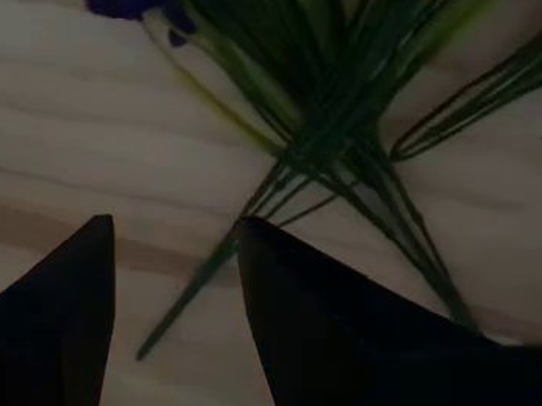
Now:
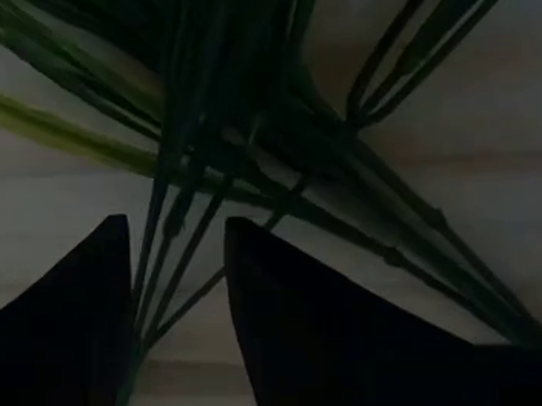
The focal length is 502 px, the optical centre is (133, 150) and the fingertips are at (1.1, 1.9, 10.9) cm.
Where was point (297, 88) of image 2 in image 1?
[372, 133]
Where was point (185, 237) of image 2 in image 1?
[284, 193]
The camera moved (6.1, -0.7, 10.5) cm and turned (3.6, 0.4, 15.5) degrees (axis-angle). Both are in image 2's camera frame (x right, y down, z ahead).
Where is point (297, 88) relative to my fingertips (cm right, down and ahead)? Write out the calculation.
In image 1: (372, 133)
Lens distortion: small
Corrected for the turn = (372, 133) rotated by (-3.6, -0.4, -15.5) degrees = (358, 102)
Shift in x = 358 - 297 = 61 px
Pixels from centre = 358 - 133 = 225 px
Depth = (focal length * move right - pixels from centre * move ahead) / shift = (502 * 6.1 - 225 * 10.5) / 61 = (3062.2 - 2362.5) / 61 = 699.7 / 61 = 11.5 cm
Right of the camera = (x - centre x) * depth / focal length = (297 - 133) * 11.5 / 502 = 3.8 cm
Down from the camera = (y - centre y) * depth / focal length = (88 - 150) * 11.5 / 502 = -1.4 cm
From the fingertips = (right, down, depth) - fingertips = (3.8, -1.4, 11.5) - (1.1, 1.9, 10.9) = (2.7, -3.3, 0.6) cm
Between the fingers? no
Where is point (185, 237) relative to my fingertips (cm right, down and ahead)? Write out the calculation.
In image 1: (284, 193)
Lens distortion: small
Corrected for the turn = (284, 193) rotated by (-3.6, -0.4, -15.5) degrees = (291, 183)
Shift in x = 291 - 185 = 106 px
Pixels from centre = 291 - 133 = 158 px
Depth = (focal length * move right - pixels from centre * move ahead) / shift = (502 * 6.1 - 158 * 10.5) / 106 = (3062.2 - 1659) / 106 = 1403.2 / 106 = 13.2 cm
Right of the camera = (x - centre x) * depth / focal length = (185 - 133) * 13.2 / 502 = 1.4 cm
Down from the camera = (y - centre y) * depth / focal length = (237 - 150) * 13.2 / 502 = 2.3 cm
From the fingertips = (right, down, depth) - fingertips = (1.4, 2.3, 13.2) - (1.1, 1.9, 10.9) = (0.3, 0.4, 2.3) cm
Between the fingers? no
